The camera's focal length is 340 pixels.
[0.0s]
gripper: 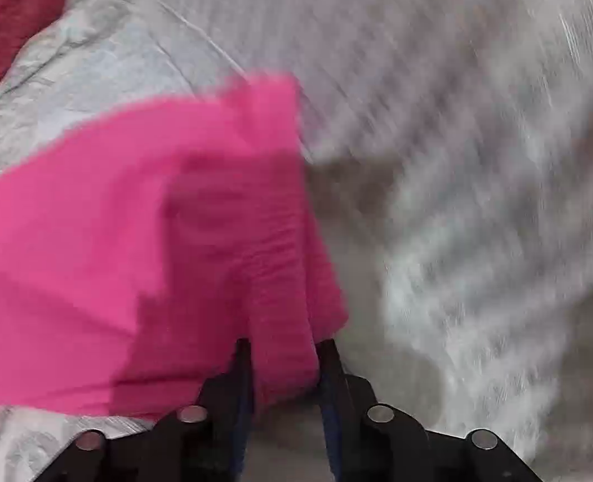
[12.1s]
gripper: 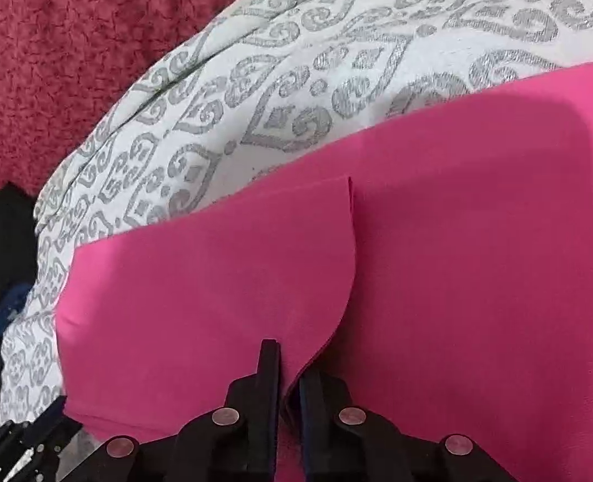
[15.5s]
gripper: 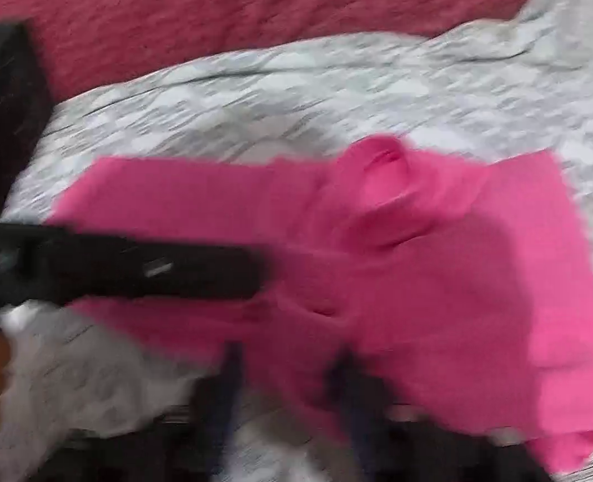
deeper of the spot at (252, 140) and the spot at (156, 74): The spot at (156, 74)
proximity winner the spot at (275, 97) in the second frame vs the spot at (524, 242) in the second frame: The spot at (524, 242) in the second frame
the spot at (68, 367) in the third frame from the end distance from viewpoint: 11cm
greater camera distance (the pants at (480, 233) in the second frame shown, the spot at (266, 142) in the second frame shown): The spot at (266, 142) in the second frame shown
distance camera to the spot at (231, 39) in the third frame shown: 39cm
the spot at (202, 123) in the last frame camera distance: 32cm
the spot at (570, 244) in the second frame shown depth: 8cm
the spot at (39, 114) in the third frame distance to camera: 44cm
